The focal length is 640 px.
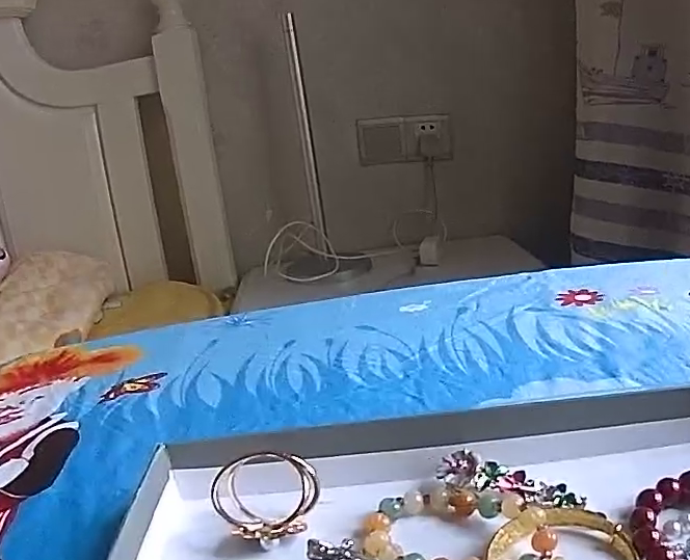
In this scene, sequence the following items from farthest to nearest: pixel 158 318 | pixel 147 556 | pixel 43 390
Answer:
pixel 158 318, pixel 43 390, pixel 147 556

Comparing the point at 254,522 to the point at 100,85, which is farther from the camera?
the point at 100,85

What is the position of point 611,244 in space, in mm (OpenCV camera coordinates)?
(402, -66, 920)

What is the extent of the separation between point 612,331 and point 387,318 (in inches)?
6.41

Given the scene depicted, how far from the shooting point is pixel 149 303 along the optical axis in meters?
1.059

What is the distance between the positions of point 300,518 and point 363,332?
204 mm

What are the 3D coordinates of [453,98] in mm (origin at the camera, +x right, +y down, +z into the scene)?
(201, -348, 1169)

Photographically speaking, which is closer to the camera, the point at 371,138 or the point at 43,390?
the point at 43,390

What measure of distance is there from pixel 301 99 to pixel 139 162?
315mm

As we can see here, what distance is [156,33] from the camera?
3.471 ft

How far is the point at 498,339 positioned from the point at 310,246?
2.477ft

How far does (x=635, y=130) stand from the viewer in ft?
2.904

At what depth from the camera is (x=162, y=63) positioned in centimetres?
106.0

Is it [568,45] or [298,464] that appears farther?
[568,45]

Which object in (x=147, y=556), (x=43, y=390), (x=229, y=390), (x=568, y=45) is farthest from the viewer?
(x=568, y=45)

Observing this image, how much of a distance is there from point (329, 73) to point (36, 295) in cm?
63.7

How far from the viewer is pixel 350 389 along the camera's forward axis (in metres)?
0.372

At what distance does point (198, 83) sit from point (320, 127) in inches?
9.23

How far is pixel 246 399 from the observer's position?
37.5 centimetres

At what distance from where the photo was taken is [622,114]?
890 mm

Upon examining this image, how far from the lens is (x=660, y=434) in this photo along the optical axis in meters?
0.270

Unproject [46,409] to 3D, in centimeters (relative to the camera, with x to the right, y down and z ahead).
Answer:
(-20.3, 8.1, 39.5)

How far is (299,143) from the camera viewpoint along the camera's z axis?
3.842 feet
